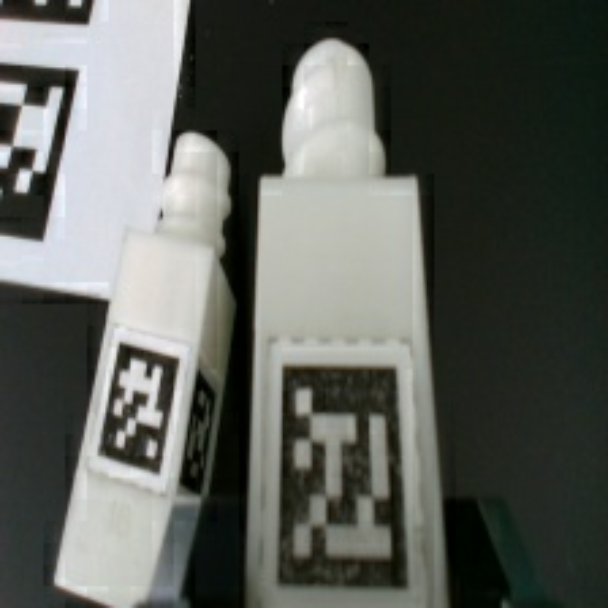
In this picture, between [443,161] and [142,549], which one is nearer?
[142,549]

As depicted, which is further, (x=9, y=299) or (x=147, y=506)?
(x=9, y=299)

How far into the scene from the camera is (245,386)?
0.154 meters

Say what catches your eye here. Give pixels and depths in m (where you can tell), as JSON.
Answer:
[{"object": "black-and-white square tag", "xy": [346, 462]}, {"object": "rounded peg", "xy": [327, 109]}, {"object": "flat white marker board", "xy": [55, 137], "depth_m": 0.183}, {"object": "stubby white plastic leg block", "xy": [340, 327]}]

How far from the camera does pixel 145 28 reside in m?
0.192

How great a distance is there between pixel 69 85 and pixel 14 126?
25 millimetres

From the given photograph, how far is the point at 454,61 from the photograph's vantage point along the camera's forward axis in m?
0.174

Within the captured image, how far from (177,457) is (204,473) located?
0.022m

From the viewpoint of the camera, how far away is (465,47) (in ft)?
0.575

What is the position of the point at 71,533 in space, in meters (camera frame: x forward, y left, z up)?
(0.119, 0.066, -0.037)

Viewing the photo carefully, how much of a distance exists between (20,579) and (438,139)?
0.176m

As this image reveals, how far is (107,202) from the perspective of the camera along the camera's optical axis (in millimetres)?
175

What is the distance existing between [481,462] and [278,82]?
0.374ft

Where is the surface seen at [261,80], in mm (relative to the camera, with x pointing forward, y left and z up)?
(181, 20, 52)

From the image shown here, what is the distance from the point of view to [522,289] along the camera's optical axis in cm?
15.3

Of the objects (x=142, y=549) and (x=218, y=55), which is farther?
(x=218, y=55)

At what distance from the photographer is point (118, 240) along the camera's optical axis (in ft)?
0.562

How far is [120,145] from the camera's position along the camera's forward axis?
0.181 m
